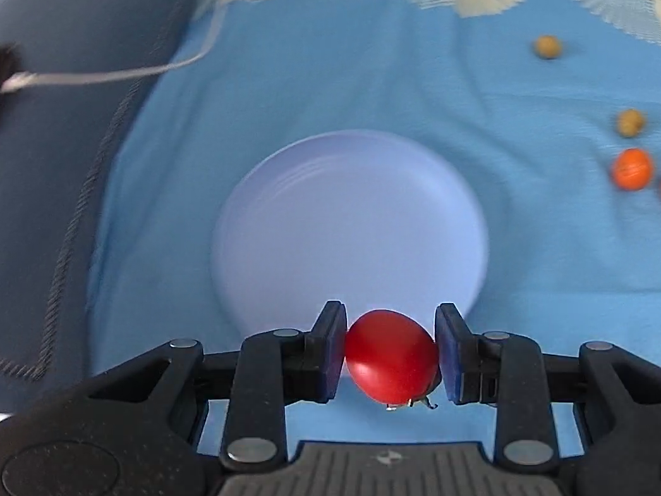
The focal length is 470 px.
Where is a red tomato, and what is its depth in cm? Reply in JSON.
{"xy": [392, 364], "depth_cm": 12.9}
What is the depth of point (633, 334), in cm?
31.8
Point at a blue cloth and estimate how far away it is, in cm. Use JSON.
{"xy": [596, 283], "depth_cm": 34.0}
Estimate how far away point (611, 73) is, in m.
0.465
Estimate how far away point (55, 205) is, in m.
0.292
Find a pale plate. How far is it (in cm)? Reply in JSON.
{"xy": [306, 220], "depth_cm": 36.0}
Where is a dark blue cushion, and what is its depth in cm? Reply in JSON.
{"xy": [28, 131], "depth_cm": 26.3}
